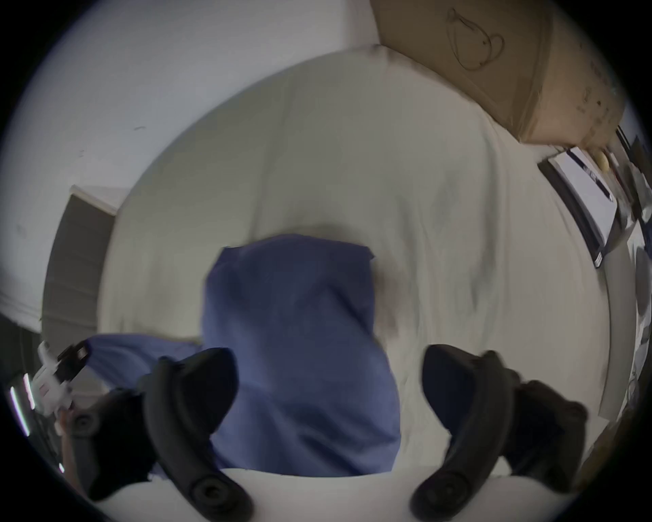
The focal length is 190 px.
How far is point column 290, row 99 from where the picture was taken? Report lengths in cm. 26.7 cm, roughly.
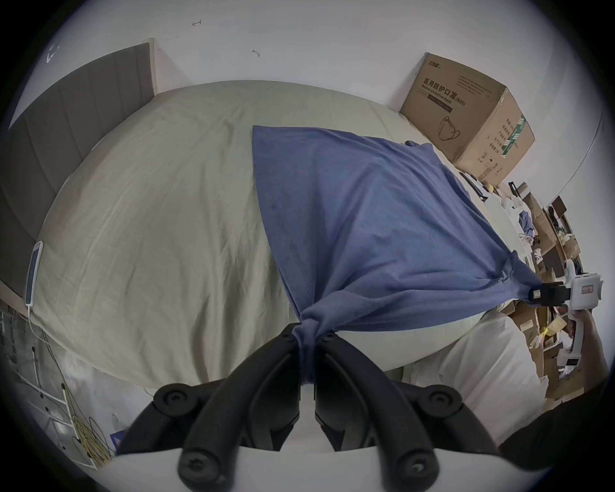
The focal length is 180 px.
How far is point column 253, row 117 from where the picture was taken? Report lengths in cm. 39.9 cm, roughly.
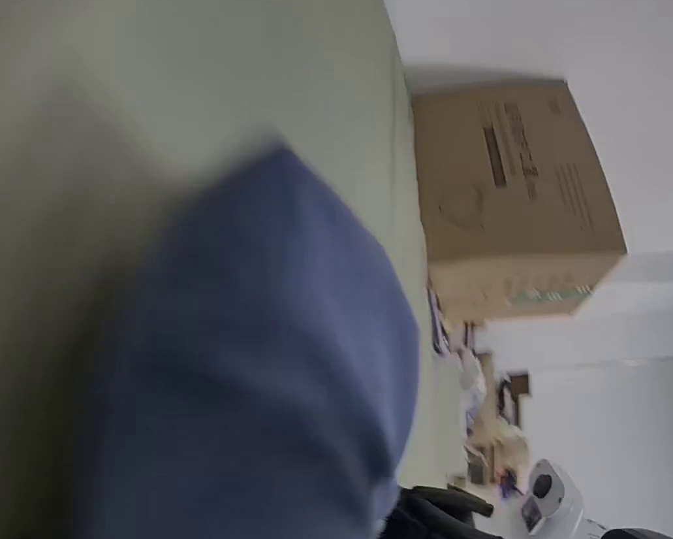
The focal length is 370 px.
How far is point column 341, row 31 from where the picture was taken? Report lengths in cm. 28.3 cm, roughly.
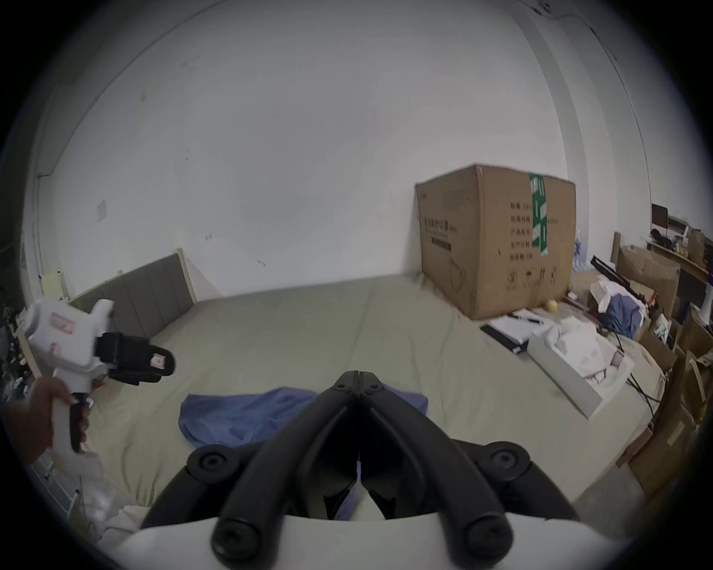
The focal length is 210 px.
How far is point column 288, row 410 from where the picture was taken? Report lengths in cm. 37.9 cm, roughly.
